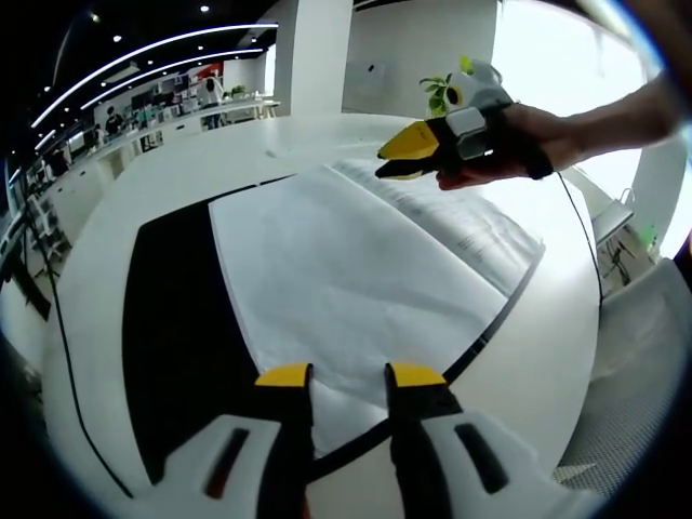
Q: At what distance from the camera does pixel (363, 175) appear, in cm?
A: 31
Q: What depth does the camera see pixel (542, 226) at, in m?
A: 0.31
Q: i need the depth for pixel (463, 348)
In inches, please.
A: 5
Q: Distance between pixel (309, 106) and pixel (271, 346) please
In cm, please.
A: 297
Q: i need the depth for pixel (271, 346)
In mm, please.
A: 130
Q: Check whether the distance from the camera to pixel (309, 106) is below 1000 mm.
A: No
